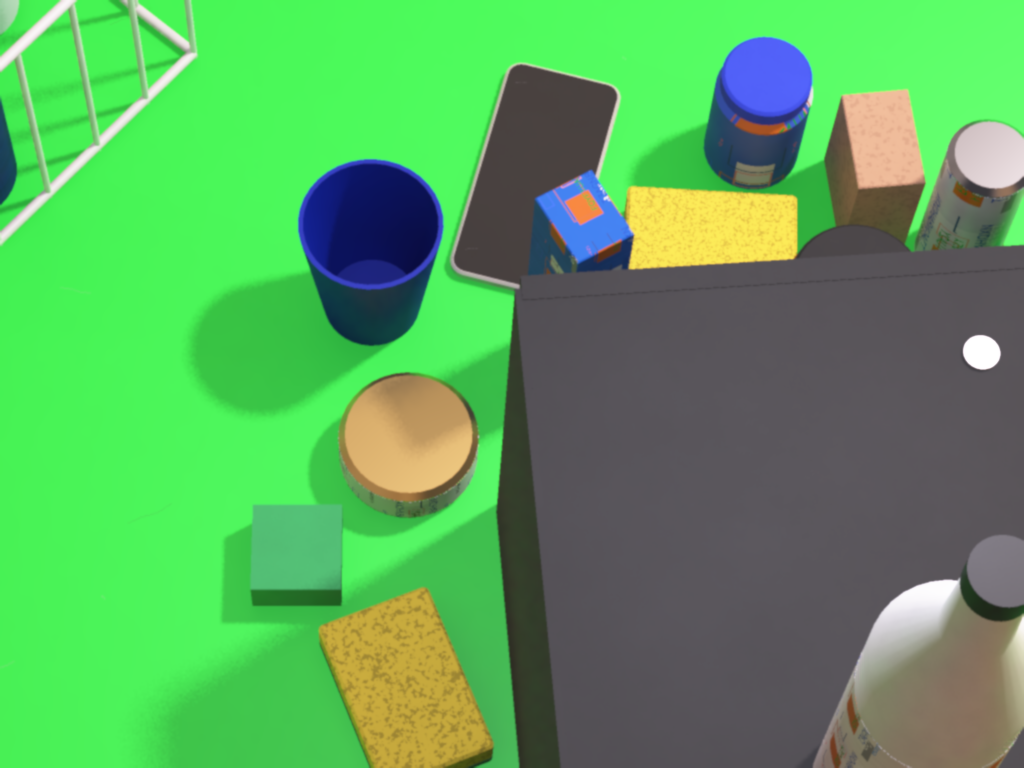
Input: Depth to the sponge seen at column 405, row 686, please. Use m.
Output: 1.76
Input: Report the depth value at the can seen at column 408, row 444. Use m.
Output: 1.81
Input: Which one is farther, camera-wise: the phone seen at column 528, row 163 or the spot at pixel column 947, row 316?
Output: phone seen at column 528, row 163
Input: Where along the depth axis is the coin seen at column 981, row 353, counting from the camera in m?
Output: 1.54
